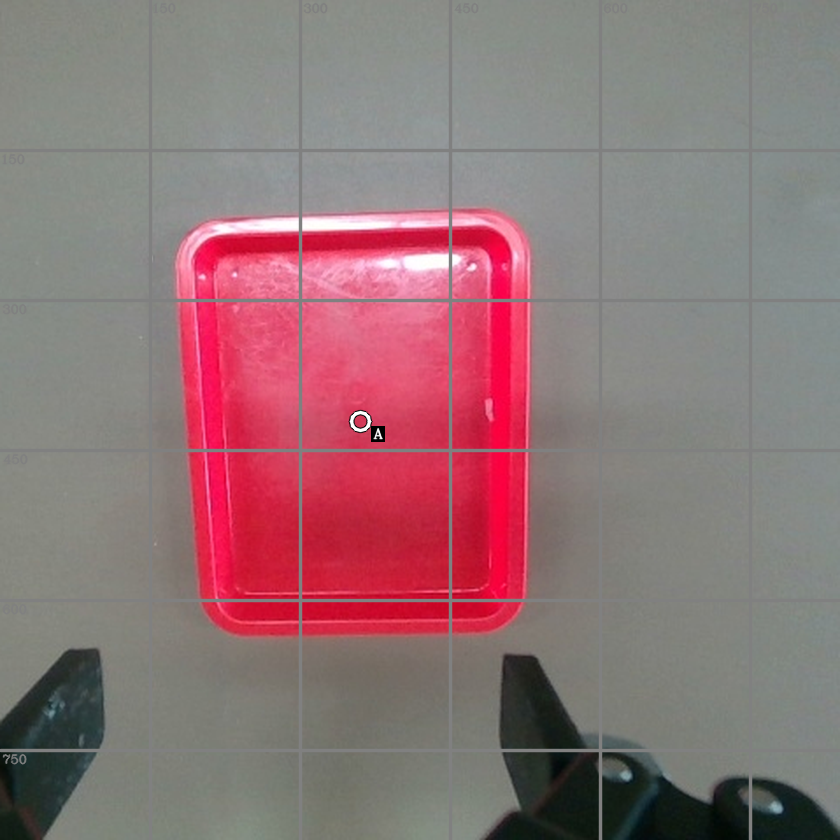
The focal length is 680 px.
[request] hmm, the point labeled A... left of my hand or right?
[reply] Right.
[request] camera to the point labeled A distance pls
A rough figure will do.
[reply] Roughly 56 cm.
